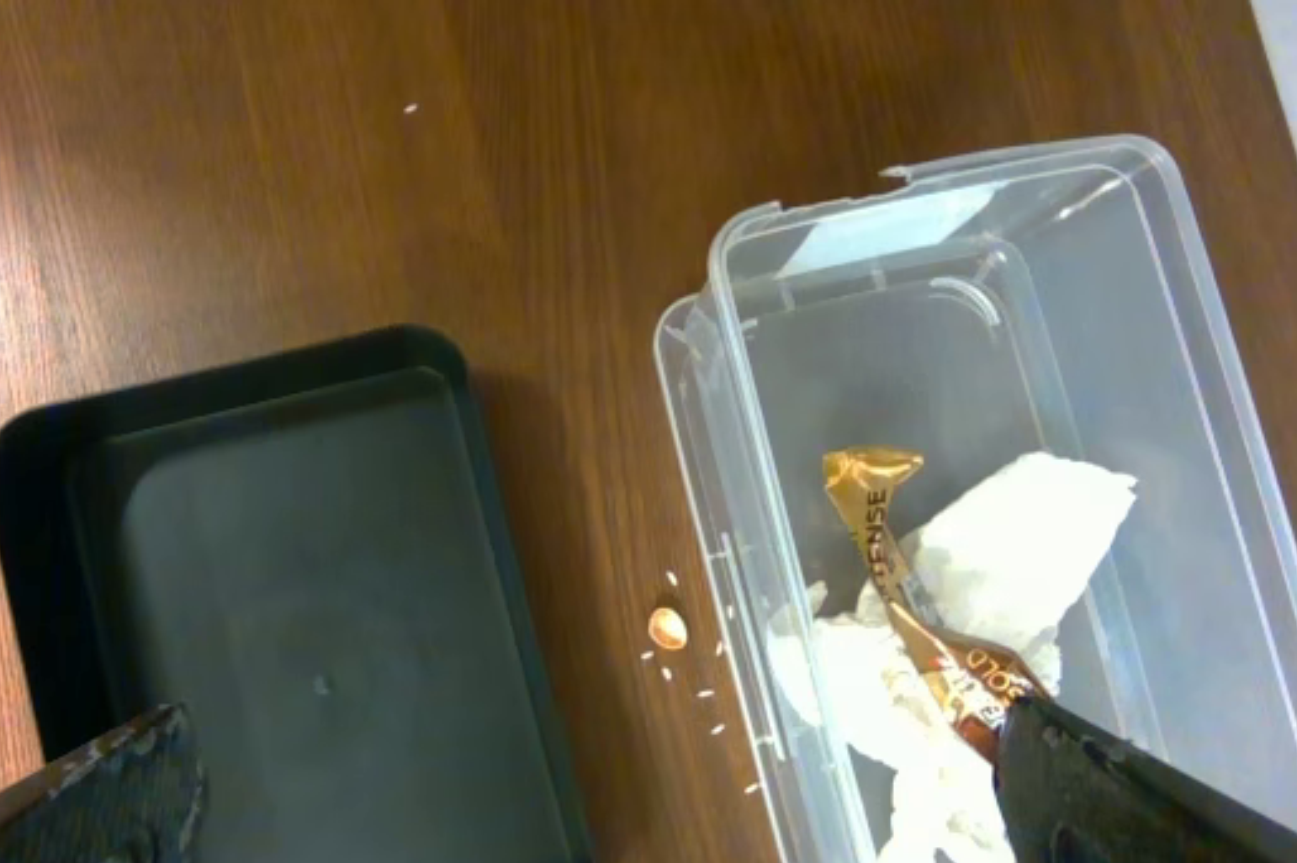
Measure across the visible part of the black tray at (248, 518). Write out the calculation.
True span ≈ 19.1 cm
Edge pixels: (39, 720), (526, 608)
Apparent span = sqrt((526 - 39)^2 + (720 - 608)^2) = 500 px
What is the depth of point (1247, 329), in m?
0.43
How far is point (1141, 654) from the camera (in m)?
0.38
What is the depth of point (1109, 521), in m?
0.35
